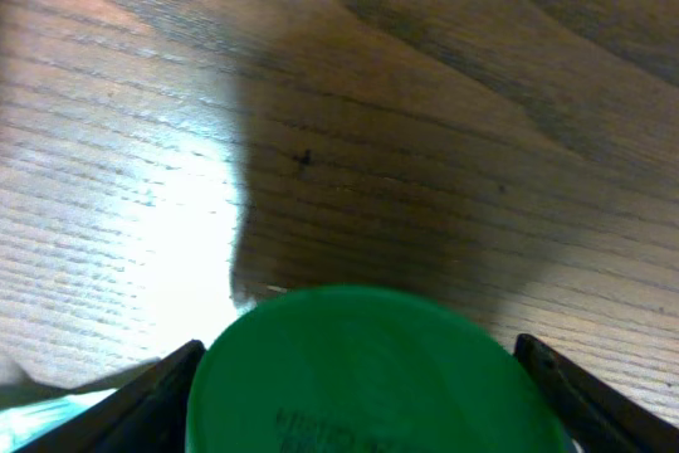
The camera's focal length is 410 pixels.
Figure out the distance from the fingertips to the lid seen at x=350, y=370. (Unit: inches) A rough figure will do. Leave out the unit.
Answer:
1
